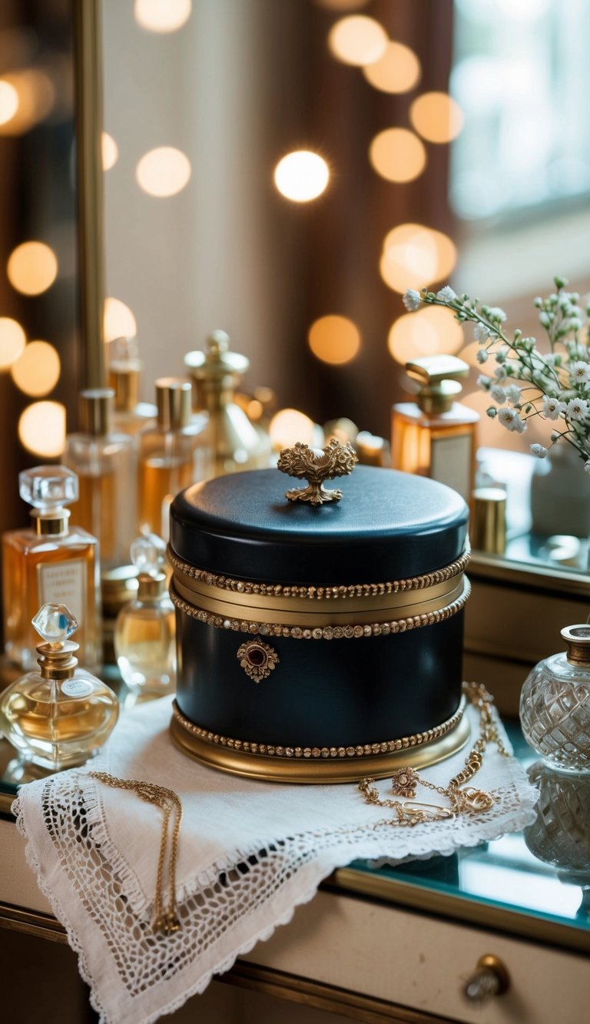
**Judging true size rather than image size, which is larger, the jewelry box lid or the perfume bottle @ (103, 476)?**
the jewelry box lid

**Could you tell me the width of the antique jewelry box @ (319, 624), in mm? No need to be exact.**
155 millimeters

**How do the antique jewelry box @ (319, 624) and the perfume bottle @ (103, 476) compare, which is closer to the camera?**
the antique jewelry box

